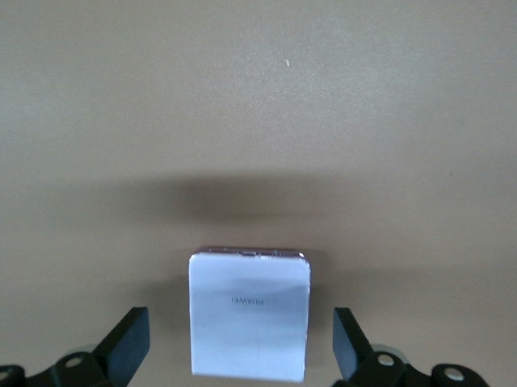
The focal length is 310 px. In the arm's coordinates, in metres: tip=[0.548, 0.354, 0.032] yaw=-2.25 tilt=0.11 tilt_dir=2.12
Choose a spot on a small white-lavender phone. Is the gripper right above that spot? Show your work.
Small white-lavender phone: pixel (251, 315)
Where the gripper would land: (245, 291)
Offset right in the picture ≈ 0.004 m
Offset up in the picture ≈ -0.016 m
Picture right, in the arm's axes = (cos(yaw), sin(yaw)) = (cos(-2.25), sin(-2.25)) = (-0.628, -0.778)
Picture up, in the arm's axes = (-sin(yaw), cos(yaw)) = (0.778, -0.628)
Move = offset right × picture right + offset up × picture up = 0.004 × (-0.628, -0.778) + (-0.016) × (0.778, -0.628) = (-0.015, 0.007) m
New position = tip + move = (0.548, 0.354) + (-0.015, 0.007) = (0.533, 0.361) m
Distance to move = √((-0.015)² + 0.007²) = 0.017 m
Lined up (within 0.02 m)? 0.017 < 0.02, so yes
